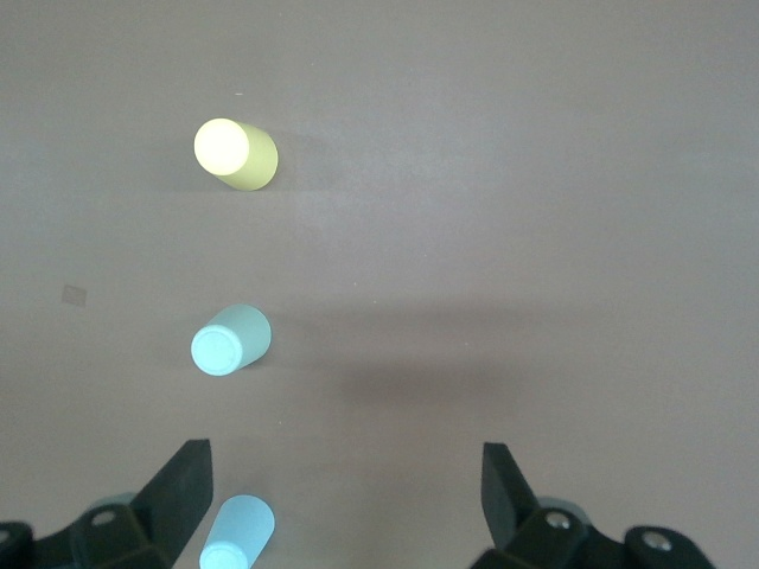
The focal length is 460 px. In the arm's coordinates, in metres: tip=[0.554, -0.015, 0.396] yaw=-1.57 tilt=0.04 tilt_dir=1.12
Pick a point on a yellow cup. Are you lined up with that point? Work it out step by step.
Yellow cup: pixel (235, 151)
Spot straight below the gripper: (383, 303)
Offset right in the image ≈ -0.145 m
Offset up in the image ≈ 0.168 m
Image right, in the arm's axes = (cos(yaw), sin(yaw)) = (cos(-1.57), sin(-1.57)) = (0.001, -1.000)
Image up, in the arm's axes = (-sin(yaw), cos(yaw)) = (1.000, 0.001)
Move = offset right · image right + offset up · image up = -0.145 · (0.001, -1.000) + 0.168 · (1.000, 0.001) = (0.168, 0.145) m
New position = tip + move = (0.554, -0.015) + (0.168, 0.145) = (0.722, 0.130) m
Length of the move = √(0.168² + 0.145²) = 0.222 m
Lined up (within 0.02 m)? 0.222 ≥ 0.02, so no
